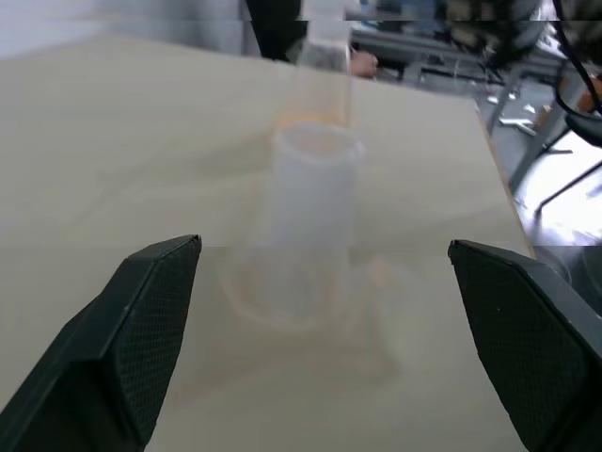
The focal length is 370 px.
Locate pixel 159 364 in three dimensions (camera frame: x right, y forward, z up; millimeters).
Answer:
(-28, 72, -27)

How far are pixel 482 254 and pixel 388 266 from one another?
0.201m

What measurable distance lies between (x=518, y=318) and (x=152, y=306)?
0.228 feet

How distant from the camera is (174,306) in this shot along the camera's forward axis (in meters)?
0.080

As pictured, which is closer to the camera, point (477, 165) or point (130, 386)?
point (130, 386)

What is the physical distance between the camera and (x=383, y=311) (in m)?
0.250

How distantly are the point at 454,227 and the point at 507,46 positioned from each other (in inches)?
6.08

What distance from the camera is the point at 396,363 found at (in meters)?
0.219

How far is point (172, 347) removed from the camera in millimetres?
79

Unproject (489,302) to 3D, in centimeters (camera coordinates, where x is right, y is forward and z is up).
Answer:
(4.2, 8.2, -1.7)

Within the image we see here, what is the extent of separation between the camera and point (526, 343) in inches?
2.69

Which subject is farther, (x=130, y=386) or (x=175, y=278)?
(x=175, y=278)

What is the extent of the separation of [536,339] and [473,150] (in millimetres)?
491

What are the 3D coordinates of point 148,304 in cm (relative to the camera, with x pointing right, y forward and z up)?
(-2.8, 6.7, -1.4)

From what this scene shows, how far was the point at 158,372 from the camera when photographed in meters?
0.072

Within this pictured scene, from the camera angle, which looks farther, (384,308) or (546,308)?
(384,308)

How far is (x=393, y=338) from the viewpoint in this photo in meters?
0.234

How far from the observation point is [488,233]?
1.135ft

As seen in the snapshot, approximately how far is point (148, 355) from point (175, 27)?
101.5 cm

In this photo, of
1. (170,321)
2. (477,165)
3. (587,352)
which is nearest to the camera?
(587,352)

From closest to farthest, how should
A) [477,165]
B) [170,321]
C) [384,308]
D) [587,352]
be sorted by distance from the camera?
[587,352] → [170,321] → [384,308] → [477,165]

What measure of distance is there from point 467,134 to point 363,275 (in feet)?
1.248

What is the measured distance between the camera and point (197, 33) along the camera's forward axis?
961 millimetres
